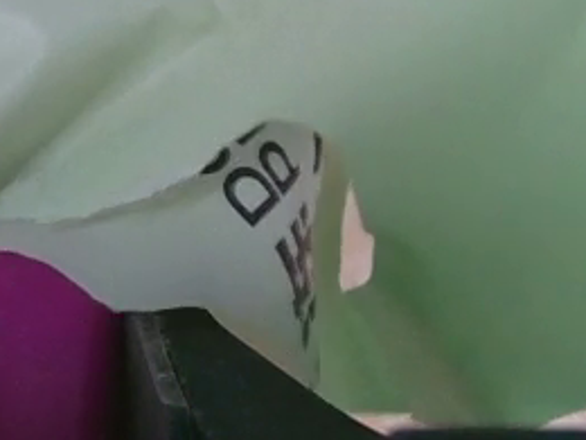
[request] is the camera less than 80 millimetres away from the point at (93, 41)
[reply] No
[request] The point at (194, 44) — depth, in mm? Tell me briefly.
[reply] From where the picture was taken, the point at (194, 44) is about 99 millimetres away.
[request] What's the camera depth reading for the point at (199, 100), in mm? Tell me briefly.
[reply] Relative to the camera, the point at (199, 100) sits at a depth of 101 millimetres.
